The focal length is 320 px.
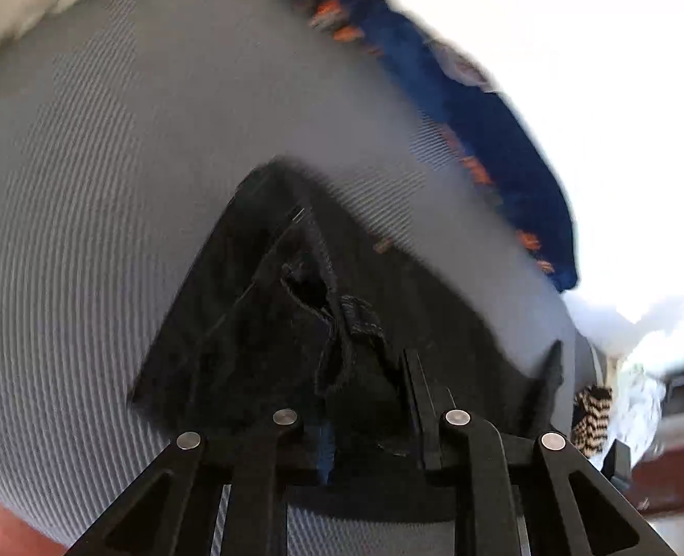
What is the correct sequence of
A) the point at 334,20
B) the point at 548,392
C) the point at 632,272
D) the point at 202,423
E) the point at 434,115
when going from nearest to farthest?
1. the point at 202,423
2. the point at 334,20
3. the point at 434,115
4. the point at 548,392
5. the point at 632,272

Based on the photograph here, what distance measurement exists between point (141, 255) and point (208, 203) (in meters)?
0.063

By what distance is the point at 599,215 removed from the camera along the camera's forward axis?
506 millimetres

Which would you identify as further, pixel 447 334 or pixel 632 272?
pixel 632 272

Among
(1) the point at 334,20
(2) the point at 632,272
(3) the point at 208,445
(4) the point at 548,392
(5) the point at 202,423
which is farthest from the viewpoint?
(2) the point at 632,272

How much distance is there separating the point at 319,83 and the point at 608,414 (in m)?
1.344

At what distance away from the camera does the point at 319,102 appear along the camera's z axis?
31.1 cm

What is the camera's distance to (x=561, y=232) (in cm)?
51.6

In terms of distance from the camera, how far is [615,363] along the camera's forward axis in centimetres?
92.9

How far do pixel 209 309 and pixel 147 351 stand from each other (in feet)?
0.162

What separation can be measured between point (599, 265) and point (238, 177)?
31.87 inches

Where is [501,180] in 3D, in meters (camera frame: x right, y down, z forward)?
(0.252, -0.156, 0.453)

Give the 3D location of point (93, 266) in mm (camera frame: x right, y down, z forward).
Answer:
(-154, -6, 157)

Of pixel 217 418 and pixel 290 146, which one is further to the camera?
pixel 290 146

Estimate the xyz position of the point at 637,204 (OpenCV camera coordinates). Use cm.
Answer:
(59.7, -15.1, 44.0)

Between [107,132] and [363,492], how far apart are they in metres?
0.332

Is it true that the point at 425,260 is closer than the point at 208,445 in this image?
No

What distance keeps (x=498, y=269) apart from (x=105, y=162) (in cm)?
51.7

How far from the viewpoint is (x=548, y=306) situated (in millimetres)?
611

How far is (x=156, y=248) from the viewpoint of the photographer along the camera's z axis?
186 millimetres

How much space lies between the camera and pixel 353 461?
0.210 meters

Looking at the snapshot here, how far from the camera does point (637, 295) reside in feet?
2.093

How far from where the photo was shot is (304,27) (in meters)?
0.324
